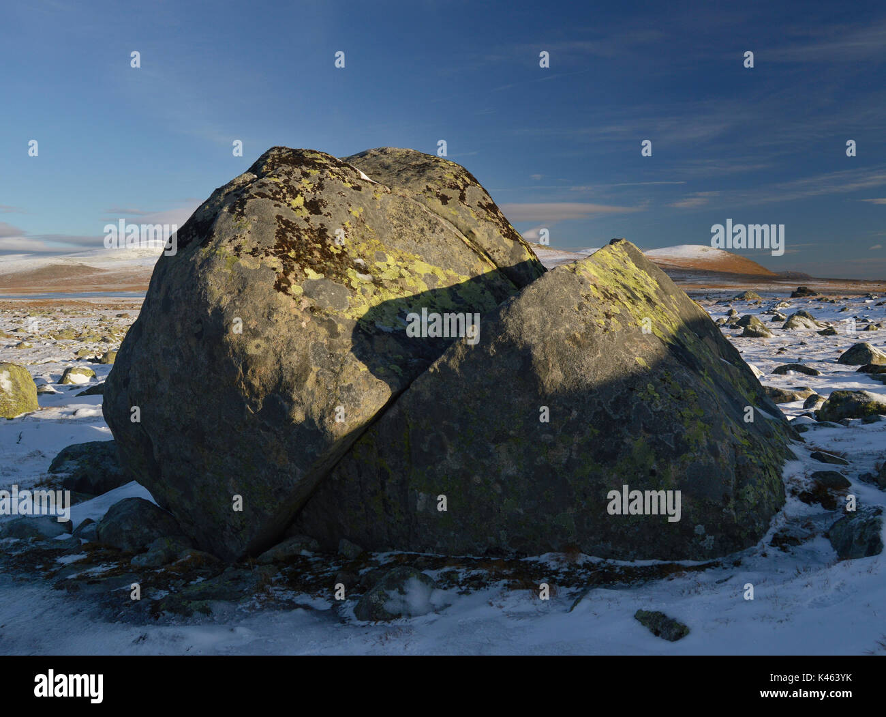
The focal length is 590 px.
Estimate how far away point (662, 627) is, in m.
3.71
